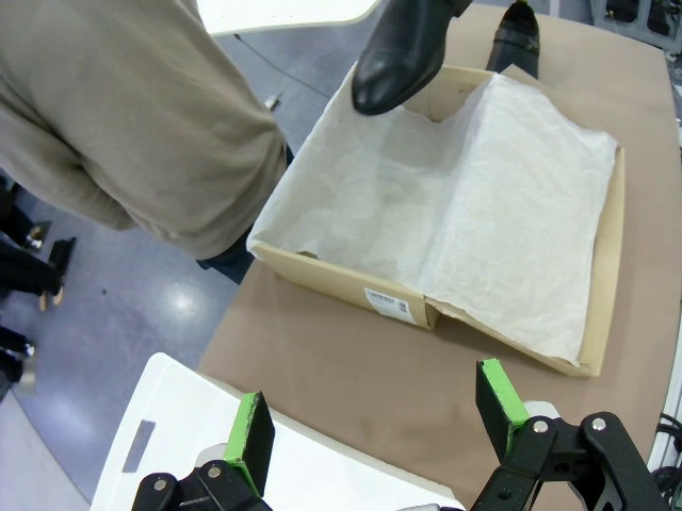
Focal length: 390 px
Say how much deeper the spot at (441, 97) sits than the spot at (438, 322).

About 7.7 centimeters.

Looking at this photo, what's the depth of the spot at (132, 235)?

About 205.4 centimeters.

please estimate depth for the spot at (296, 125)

About 193.2 centimeters.

